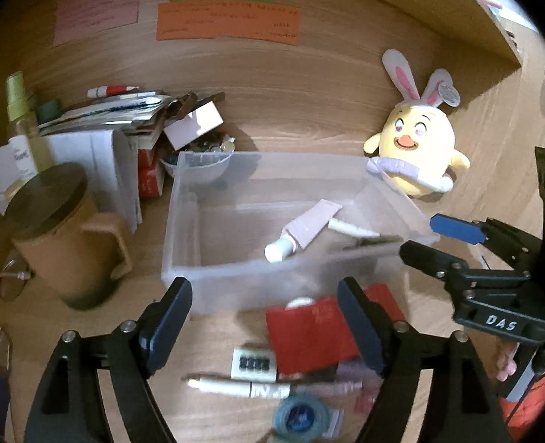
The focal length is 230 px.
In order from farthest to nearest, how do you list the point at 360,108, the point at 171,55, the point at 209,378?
the point at 360,108, the point at 171,55, the point at 209,378

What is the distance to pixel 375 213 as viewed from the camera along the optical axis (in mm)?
298

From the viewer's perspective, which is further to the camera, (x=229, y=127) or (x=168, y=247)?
(x=229, y=127)

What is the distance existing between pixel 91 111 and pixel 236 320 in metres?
0.271

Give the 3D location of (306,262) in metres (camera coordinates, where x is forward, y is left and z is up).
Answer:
(0.152, -0.023, -0.028)

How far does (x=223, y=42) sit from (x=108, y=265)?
1.040 ft

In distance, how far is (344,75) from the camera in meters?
0.324

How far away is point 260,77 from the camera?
300 mm

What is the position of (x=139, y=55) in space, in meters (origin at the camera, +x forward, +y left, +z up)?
(0.217, 0.186, 0.236)

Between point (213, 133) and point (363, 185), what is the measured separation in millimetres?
237

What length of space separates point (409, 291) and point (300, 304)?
151mm

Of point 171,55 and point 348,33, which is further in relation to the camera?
point 348,33

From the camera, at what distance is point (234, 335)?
0.580ft

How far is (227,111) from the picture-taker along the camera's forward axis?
0.323 metres

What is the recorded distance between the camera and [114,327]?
0.506 ft

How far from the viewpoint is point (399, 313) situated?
0.570 ft

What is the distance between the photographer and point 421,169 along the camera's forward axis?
0.302 meters
